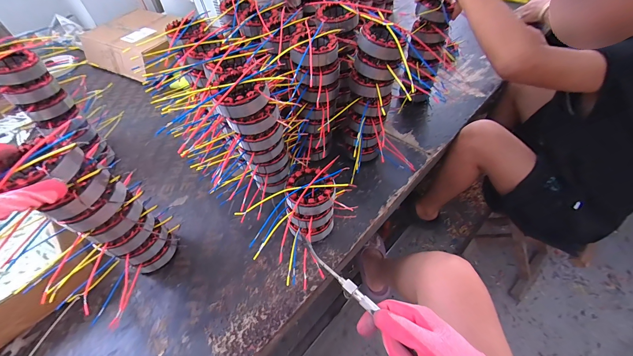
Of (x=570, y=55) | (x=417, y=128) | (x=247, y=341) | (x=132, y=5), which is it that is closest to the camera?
(x=247, y=341)

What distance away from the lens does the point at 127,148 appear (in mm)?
738

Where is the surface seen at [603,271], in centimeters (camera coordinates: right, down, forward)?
(98.7, 32.2, 93.9)

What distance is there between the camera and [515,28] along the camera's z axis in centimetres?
45.6

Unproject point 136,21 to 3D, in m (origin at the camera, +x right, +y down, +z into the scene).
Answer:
(-0.685, -0.596, 1.042)

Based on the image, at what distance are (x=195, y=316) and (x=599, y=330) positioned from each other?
1.161 meters

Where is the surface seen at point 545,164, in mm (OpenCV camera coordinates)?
(545, -33, 652)

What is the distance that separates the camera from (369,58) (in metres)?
0.499

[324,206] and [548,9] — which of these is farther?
[548,9]

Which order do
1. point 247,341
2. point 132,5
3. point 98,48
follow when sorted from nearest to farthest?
point 247,341, point 98,48, point 132,5

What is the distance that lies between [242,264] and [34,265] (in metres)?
0.365

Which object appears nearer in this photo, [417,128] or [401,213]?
[417,128]

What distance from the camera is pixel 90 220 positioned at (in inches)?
14.64

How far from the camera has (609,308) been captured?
0.880 metres

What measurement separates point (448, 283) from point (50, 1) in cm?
214.1

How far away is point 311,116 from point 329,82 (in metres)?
0.079

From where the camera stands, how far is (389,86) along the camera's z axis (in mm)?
538

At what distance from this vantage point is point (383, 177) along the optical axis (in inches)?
24.29

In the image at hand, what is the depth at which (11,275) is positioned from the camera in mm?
465

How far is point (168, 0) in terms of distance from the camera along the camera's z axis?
112.4 cm

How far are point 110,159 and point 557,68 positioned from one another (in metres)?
1.017

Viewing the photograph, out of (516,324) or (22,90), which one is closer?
(22,90)

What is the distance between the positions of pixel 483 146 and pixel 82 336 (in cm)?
86.2
